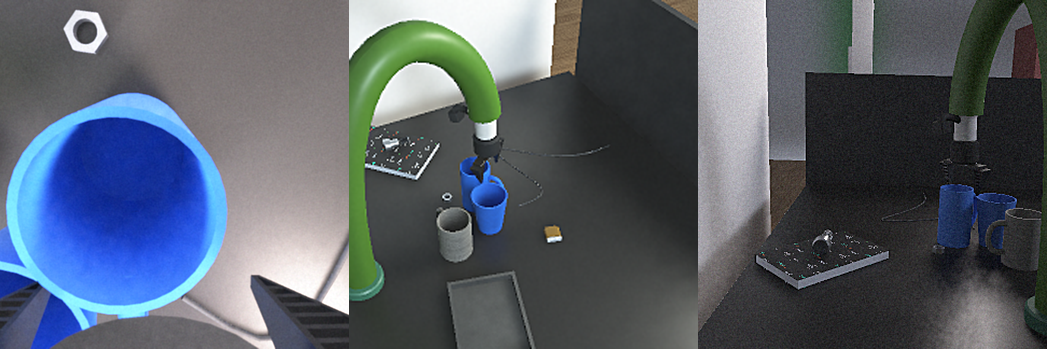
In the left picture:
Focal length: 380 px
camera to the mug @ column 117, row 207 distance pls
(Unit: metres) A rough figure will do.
0.21 metres.
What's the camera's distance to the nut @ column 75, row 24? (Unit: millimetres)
194 millimetres.
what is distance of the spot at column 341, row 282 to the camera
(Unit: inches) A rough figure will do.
10 inches.
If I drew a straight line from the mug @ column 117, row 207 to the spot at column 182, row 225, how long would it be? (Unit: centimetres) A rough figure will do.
6 centimetres.
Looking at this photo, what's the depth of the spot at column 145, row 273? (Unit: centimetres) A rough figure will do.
14 centimetres.
